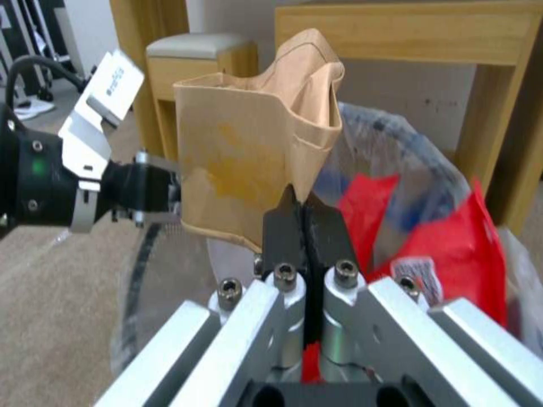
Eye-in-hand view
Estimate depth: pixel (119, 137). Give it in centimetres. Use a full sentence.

From where the picture was taken, pixel (119, 137) is about 165.3 centimeters away.

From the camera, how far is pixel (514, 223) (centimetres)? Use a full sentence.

Pixel (514, 223) appears at a camera distance of 69.2 centimeters.

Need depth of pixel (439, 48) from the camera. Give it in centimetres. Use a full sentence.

The distance from the camera to pixel (439, 48) comes out to 68.1 centimeters.

